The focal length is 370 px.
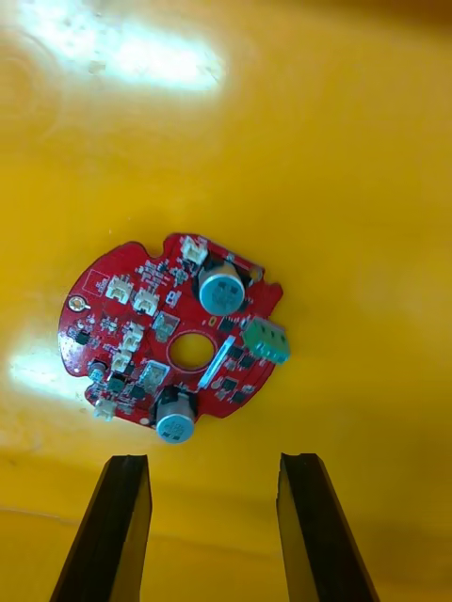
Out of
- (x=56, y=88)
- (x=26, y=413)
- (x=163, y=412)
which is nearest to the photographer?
(x=56, y=88)

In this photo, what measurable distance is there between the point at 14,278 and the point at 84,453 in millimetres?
94

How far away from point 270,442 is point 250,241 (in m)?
0.10

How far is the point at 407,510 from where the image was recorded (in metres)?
0.19

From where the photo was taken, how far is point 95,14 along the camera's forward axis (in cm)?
12.3

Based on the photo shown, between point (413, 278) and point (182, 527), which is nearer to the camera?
point (413, 278)

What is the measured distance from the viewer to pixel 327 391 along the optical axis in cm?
16.9

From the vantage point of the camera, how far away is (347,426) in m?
0.17

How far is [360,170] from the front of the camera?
13.6cm

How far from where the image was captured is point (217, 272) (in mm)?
127

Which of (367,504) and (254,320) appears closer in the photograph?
(254,320)

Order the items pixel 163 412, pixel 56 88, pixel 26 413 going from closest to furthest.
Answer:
pixel 56 88 < pixel 163 412 < pixel 26 413

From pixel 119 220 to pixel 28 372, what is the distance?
0.09 m

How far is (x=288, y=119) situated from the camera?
13.2 cm

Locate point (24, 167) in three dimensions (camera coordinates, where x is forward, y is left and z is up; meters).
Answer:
(0.140, 0.073, 0.047)

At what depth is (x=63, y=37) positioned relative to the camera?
0.12 meters

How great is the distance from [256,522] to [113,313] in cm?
14.3

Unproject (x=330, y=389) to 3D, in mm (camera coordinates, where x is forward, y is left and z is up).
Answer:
(169, -52, -45)

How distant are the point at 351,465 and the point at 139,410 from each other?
10.8cm

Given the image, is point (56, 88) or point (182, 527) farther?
point (182, 527)

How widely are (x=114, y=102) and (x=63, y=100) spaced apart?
0.02 metres

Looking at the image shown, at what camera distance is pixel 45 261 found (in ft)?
0.50

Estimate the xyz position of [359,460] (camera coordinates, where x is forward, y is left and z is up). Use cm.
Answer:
(18.2, -7.0, -8.4)
